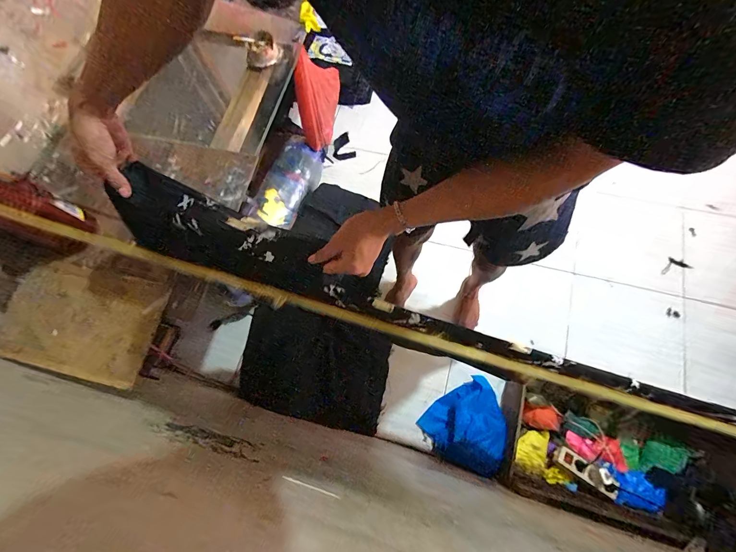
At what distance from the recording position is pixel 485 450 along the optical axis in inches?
41.75

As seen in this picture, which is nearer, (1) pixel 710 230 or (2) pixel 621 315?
(2) pixel 621 315

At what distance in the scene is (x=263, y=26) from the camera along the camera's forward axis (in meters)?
0.949

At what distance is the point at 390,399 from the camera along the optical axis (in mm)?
1269

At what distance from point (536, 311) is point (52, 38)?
181.3cm

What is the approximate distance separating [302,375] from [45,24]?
1.243m

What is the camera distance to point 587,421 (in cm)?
109.5

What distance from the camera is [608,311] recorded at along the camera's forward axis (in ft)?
4.530

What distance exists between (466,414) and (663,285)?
40.86 inches

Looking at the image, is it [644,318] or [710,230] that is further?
[710,230]

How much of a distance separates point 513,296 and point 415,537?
1.157m

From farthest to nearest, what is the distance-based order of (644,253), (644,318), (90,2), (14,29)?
(644,253) → (644,318) → (90,2) → (14,29)

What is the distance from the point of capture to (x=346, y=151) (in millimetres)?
1699

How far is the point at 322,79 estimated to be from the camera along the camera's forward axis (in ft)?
4.710

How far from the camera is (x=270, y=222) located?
140.2 centimetres

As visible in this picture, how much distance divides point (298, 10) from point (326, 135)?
19.67 inches

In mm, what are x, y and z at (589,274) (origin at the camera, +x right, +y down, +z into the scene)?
(957, -9, 1437)

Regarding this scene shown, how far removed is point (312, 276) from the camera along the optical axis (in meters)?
1.440

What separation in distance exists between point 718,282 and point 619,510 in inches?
45.99

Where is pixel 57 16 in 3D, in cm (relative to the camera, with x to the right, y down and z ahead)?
(-82.0, -68.5, 87.2)

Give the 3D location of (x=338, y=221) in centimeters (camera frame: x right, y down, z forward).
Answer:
(-13.4, -24.9, 149.3)

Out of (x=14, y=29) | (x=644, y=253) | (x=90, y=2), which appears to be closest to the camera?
(x=14, y=29)
